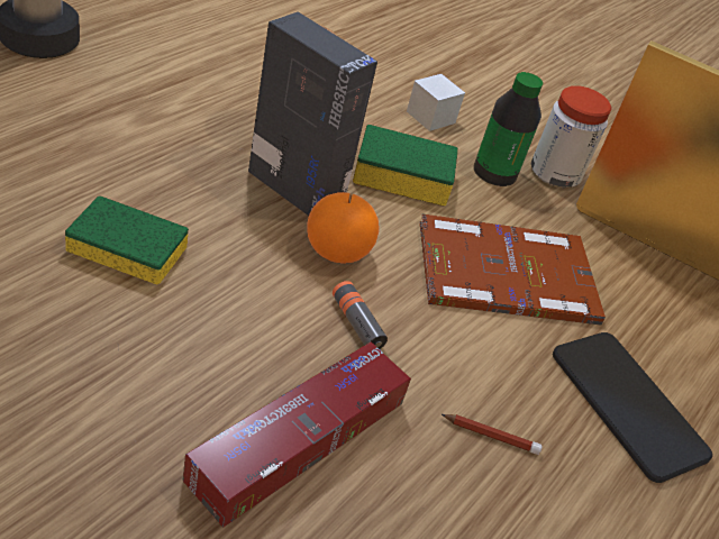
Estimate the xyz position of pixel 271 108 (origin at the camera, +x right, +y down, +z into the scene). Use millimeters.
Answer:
(-86, -157, 858)

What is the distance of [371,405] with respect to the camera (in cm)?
68.9

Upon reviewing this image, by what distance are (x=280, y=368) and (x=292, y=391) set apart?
0.206 ft

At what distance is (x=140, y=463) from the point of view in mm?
654

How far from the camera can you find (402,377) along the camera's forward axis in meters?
0.714

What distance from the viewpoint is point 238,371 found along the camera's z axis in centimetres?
73.3

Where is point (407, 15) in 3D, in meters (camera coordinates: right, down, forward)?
(0.068, -0.364, 1.257)

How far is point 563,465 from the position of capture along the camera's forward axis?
0.726m

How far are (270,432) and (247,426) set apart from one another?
1.7 cm

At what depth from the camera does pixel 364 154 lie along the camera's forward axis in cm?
92.9

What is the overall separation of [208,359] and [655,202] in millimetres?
503

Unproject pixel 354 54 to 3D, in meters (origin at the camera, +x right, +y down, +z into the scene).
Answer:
(-0.005, -0.194, 0.795)

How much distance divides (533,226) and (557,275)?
8.9cm

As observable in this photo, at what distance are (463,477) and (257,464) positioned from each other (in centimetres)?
17.2

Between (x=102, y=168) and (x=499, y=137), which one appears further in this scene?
(x=499, y=137)

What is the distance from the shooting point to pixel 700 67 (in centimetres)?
81.3

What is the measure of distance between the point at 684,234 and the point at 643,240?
0.159 feet

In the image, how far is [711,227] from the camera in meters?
0.912

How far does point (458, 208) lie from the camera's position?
3.125 feet
